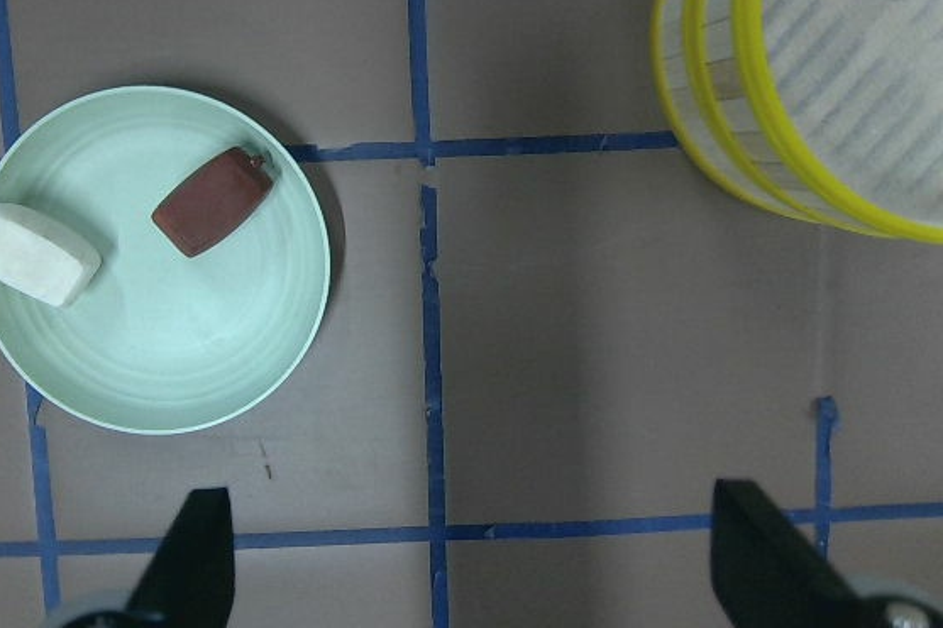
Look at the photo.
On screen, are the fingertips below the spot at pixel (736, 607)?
no

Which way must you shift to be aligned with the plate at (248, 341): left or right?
left

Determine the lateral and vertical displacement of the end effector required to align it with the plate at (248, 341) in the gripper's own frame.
left: 109 millimetres and down: 47 millimetres

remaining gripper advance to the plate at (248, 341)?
305 millimetres

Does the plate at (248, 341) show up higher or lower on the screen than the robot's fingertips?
higher

